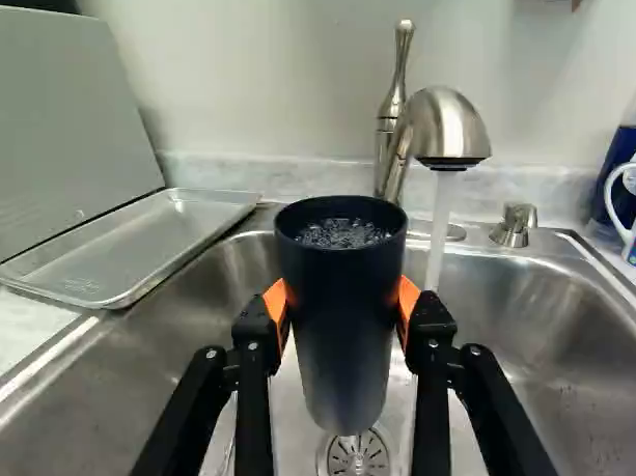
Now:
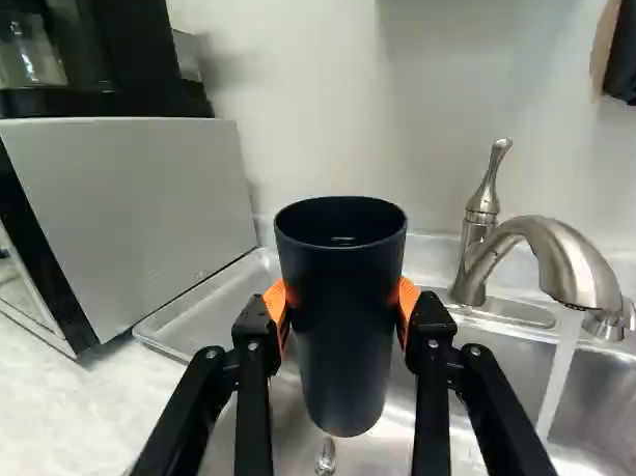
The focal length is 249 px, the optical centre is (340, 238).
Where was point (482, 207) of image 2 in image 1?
[393, 112]
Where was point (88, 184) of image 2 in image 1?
out of view
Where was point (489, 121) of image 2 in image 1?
[404, 19]
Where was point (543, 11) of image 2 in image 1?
out of view
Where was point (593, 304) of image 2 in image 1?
[458, 154]
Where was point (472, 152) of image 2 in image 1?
[390, 59]
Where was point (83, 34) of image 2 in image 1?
out of view
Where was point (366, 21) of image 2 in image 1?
out of view
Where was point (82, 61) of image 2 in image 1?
out of view
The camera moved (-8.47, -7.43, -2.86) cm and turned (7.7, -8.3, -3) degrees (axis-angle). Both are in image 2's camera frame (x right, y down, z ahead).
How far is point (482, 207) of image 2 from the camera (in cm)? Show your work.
Match in image 1: (393, 112)
Lens distortion: small
Without the rotation = (393, 112) rotated by (-7.7, 8.3, 3) degrees = (434, 151)
Disparity in y = 151 − 207 = -56 px
Pixels from centre = 151 − 238 = -87 px
Depth = (focal length × move down − pixels from centre × move ahead) / disparity = (249 × (-7.43) − (-87) × (-2.86)) / (-56) = (-1850.07 − 248.82) / (-56) = -2098.89 / (-56) = 37.5 cm
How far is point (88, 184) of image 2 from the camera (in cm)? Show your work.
Match in image 1: out of view, so can't triangulate
Depth ≈ 30.8 cm
